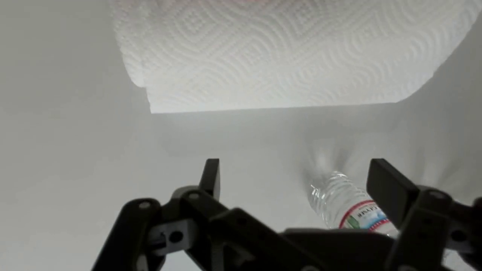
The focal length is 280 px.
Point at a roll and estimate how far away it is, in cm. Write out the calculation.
Position in the image: (279, 56)
Endpoints: (122, 56), (448, 56)
Size in the image = 448 - 122 = 326 px
True size ≈ 28.9 cm
Depth = focal length · true size / size in the image = 280 · 28.9 / 326 = 24.8 cm
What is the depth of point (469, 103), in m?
0.39
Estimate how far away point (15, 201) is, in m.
0.34
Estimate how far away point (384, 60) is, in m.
0.26
